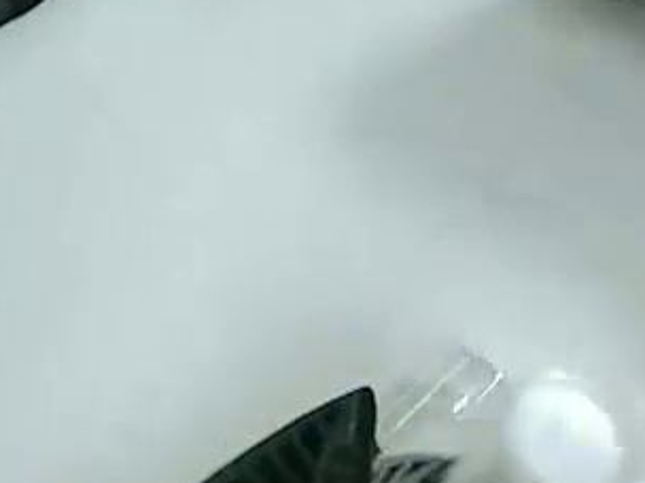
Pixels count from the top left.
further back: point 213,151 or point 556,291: Point 213,151
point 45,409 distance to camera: 46.3 centimetres
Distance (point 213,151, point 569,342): 23.2 centimetres
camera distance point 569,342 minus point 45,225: -13.2 centimetres
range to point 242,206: 50.9 centimetres
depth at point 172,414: 44.3 centimetres
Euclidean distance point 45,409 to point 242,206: 13.7 centimetres
